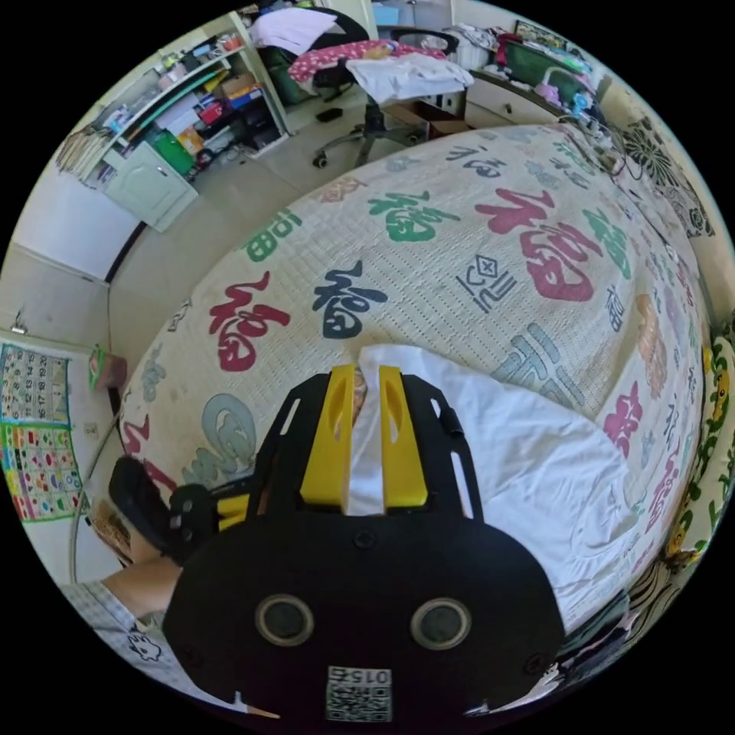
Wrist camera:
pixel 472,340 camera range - 229 millimetres
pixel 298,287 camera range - 260 millimetres
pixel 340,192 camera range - 271 millimetres
